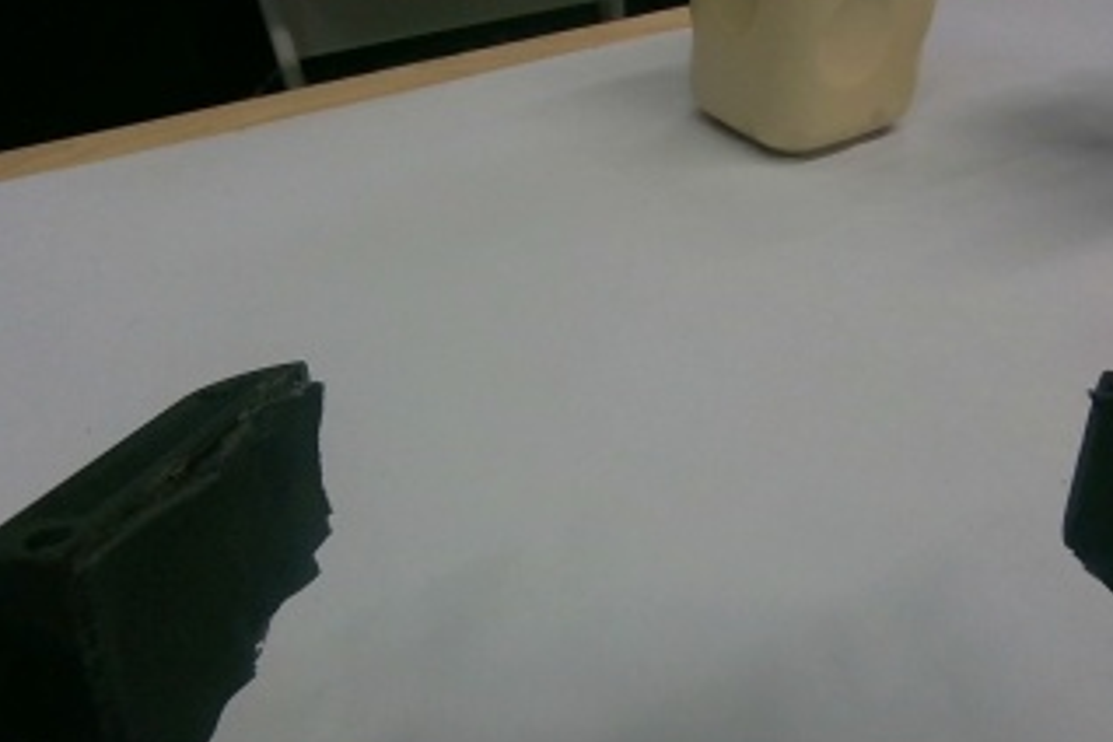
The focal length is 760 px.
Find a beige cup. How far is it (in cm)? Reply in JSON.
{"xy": [810, 12], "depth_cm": 28.5}
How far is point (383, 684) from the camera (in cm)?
15.7
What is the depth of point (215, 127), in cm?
42.1
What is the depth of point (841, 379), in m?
0.22
